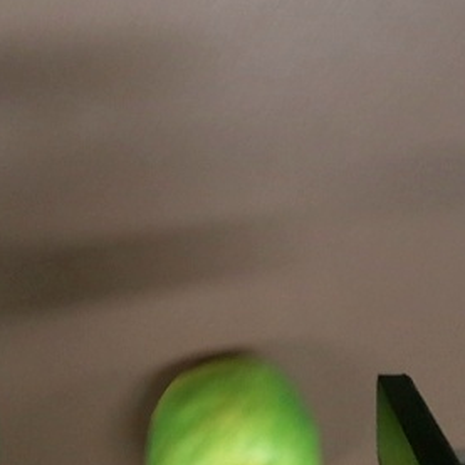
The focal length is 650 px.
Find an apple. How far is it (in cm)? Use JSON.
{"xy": [235, 452], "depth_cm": 26.2}
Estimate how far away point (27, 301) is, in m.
0.298
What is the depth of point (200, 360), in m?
0.313
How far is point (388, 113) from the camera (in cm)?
30.0
